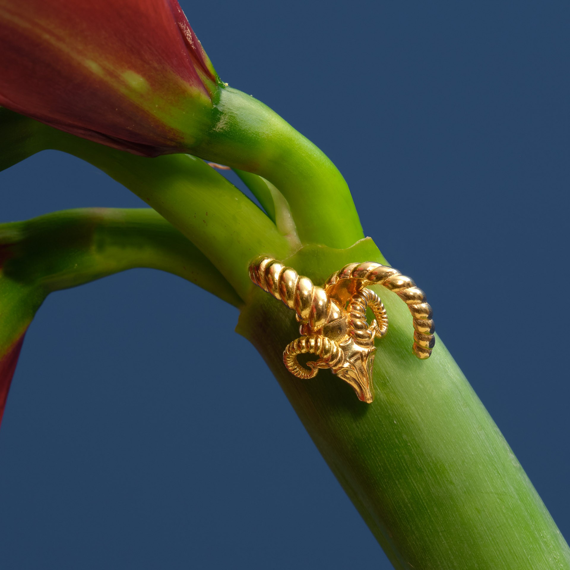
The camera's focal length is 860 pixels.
Give the depth of the green plant stem located at [283, 166] relative to the camera. Use inches. Tell me briefly.
Answer:
Maybe 4.9 inches.
how long the gold ram earring in real life
Use inches. Tell me briefly.
Answer:
Approximately 1.1 inches.
Planning a pinch grasp on the thick green stalk located at [191, 204]: how wide is it? Use inches. Tell me briefly.
Answer:
About 0.4 inches.
If I drew a straight line from the thick green stalk located at [191, 204] to the ram's carved muzzle located at [358, 370], how long would it be? Use inches. Tell me briefly.
Answer:
Close to 1.4 inches.
